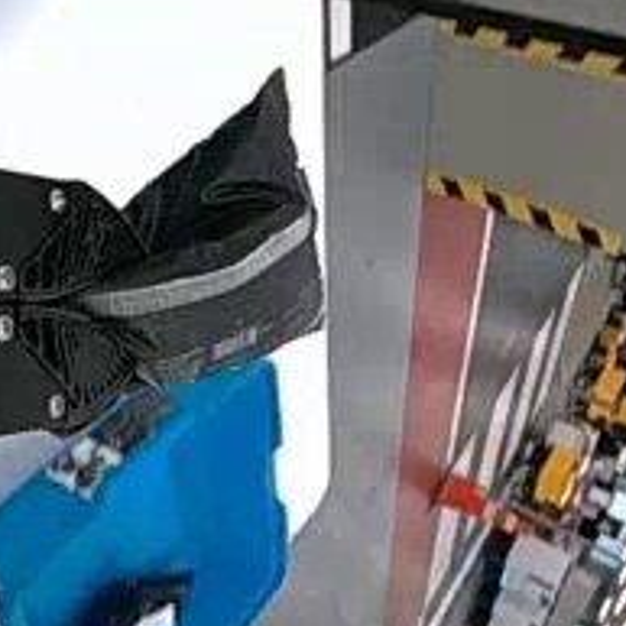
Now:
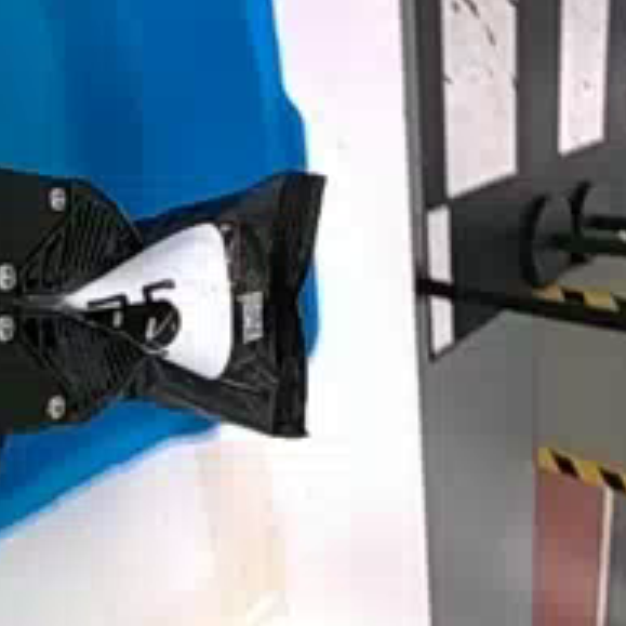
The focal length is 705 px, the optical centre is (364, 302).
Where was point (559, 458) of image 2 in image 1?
[446, 181]
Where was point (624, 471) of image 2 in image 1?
[503, 191]
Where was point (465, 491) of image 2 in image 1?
[356, 207]
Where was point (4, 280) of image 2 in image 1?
moved
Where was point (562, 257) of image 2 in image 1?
out of view
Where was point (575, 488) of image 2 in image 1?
[459, 210]
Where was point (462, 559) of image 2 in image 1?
[351, 271]
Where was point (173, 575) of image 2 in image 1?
[78, 123]
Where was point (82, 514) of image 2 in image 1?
out of view
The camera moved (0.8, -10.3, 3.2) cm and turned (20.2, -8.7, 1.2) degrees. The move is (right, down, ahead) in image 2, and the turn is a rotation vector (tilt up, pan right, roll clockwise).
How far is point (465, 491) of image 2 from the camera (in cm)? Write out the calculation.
Match in image 1: (356, 207)
Lens distortion: small
Corrected for the turn = (356, 207) rotated by (-20.2, 8.7, -1.2) degrees = (466, 458)
Parallax in y = 458 − 491 = -33 px
Pixels from centre = 458 − 302 = 156 px
Depth = (focal length × move down − pixels from centre × move ahead) / parallax = (705 × (-10.3) − 156 × 3.2) / (-33) = (-7261.5 − 499.2) / (-33) = -7760.7 / (-33) = 235.2 cm
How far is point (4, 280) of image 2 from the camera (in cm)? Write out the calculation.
Match in image 1: it moved, so can't triangulate
Depth by eye ≈ 15.0 cm
